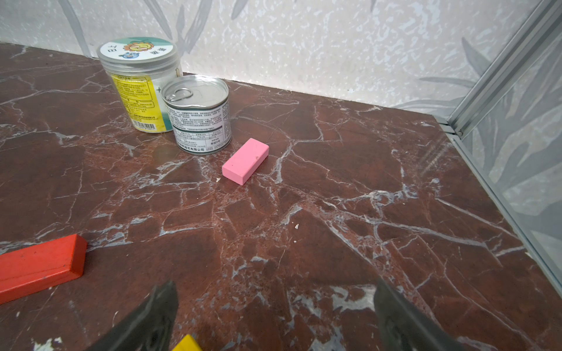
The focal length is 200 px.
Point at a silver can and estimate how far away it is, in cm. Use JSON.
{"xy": [196, 95], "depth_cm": 22.4}
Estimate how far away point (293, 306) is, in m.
0.16
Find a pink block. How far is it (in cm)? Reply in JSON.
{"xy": [250, 155], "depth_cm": 24.0}
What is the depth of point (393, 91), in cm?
40.5
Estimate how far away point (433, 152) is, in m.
0.31
